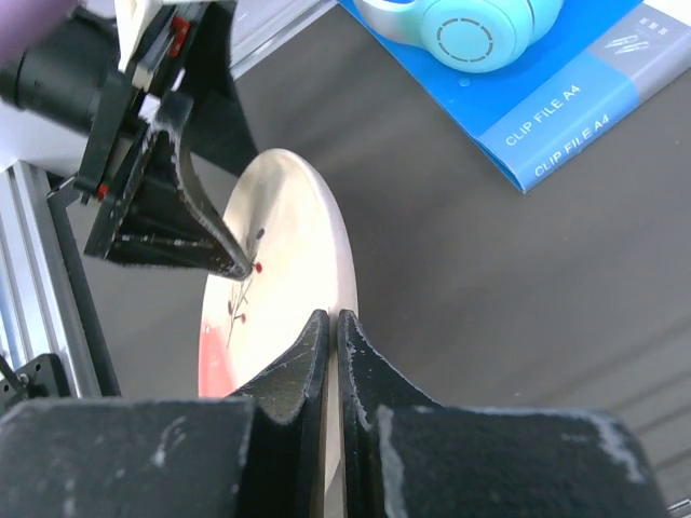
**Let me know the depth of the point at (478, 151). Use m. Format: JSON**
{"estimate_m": 0.285}

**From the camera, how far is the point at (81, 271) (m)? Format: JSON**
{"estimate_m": 0.399}

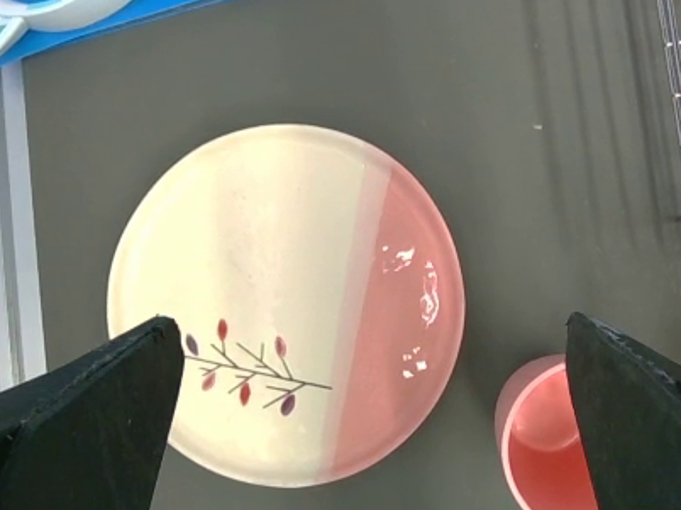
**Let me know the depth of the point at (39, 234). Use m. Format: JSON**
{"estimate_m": 0.419}

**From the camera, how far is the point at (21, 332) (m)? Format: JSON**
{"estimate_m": 0.418}

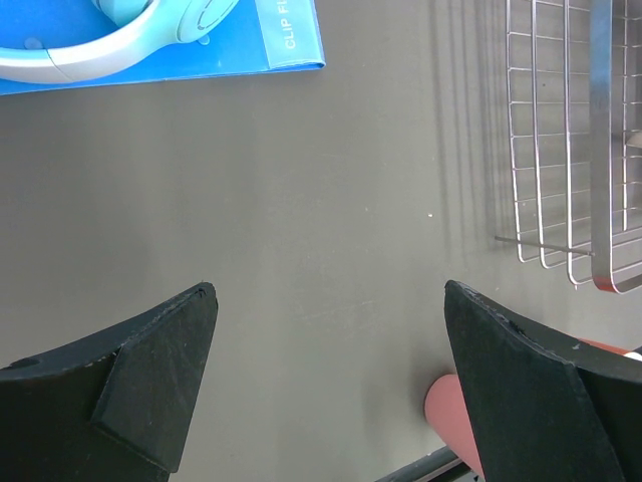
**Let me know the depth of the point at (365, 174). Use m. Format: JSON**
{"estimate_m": 0.311}

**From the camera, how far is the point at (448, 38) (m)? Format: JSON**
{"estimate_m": 0.340}

